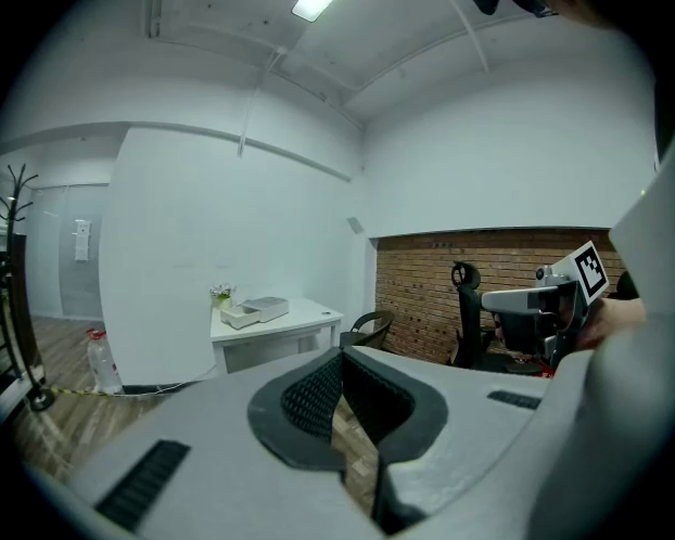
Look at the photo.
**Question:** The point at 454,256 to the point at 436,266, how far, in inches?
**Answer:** ~7.4 inches

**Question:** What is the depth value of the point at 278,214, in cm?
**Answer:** ~137.9 centimetres

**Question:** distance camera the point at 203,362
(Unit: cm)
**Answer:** ~101.7 centimetres

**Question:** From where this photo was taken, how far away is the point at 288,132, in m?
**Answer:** ~1.281 metres

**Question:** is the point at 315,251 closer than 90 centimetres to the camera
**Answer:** no

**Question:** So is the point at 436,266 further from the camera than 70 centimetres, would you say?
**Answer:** yes

